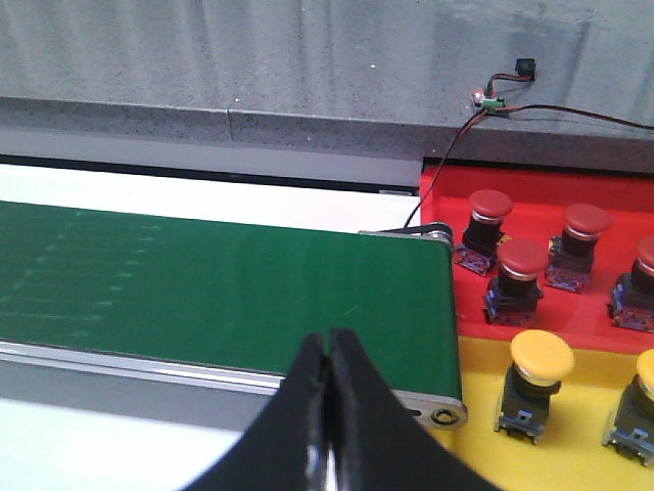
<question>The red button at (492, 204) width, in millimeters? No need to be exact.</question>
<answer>36 mm</answer>
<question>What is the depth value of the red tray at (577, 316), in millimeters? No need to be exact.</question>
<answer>440 mm</answer>
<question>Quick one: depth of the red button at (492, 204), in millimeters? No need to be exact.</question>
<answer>444 mm</answer>
